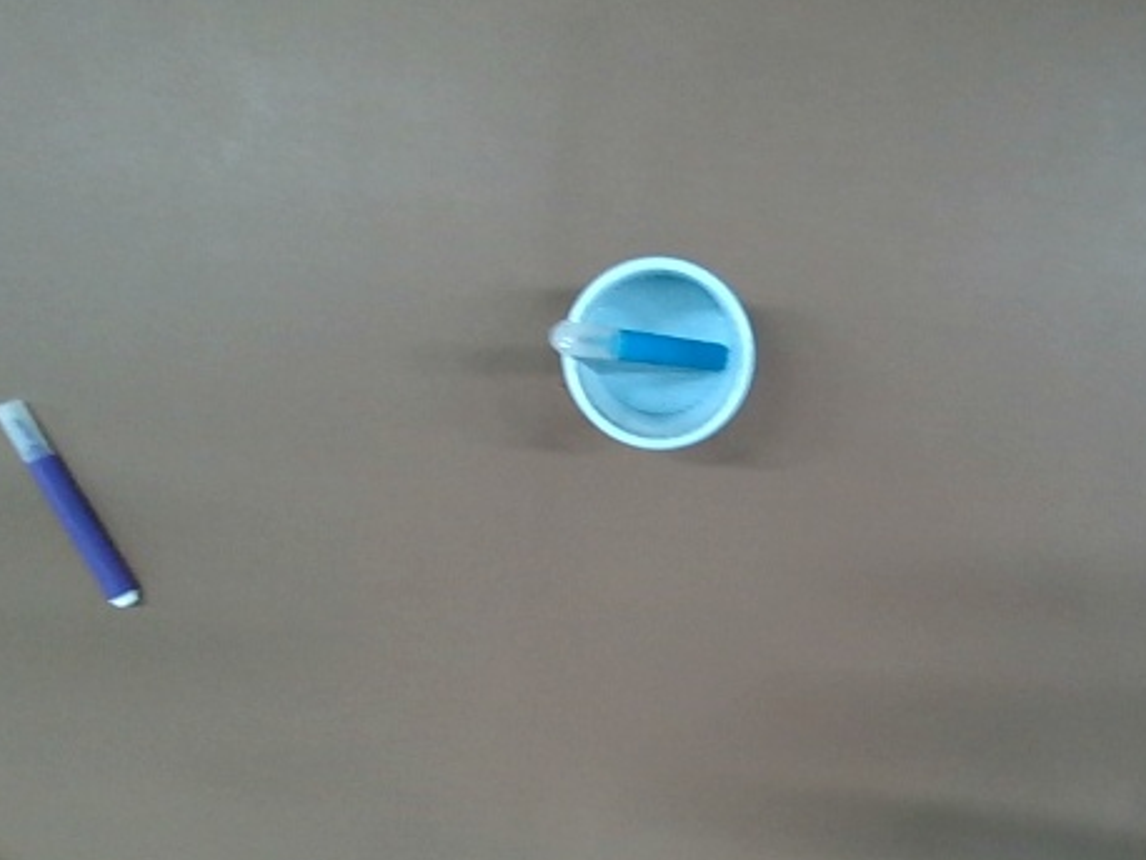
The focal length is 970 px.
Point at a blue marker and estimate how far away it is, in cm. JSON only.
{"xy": [36, 451], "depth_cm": 56.1}
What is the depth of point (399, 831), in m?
0.630
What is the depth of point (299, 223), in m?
0.539
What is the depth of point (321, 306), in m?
0.550
